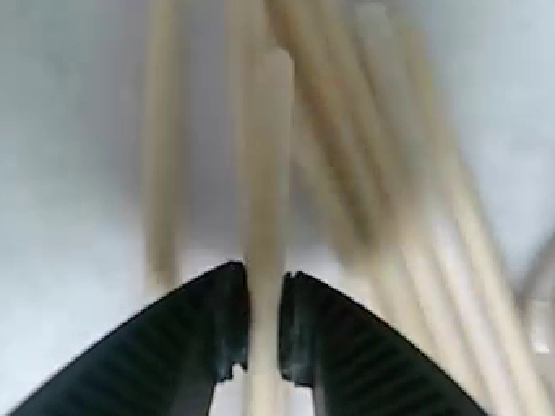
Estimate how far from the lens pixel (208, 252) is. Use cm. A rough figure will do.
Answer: ~13 cm
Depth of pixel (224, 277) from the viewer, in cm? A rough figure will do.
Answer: ~13 cm
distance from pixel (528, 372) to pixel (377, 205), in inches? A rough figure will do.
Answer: ~2 in
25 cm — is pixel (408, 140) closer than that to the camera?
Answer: yes
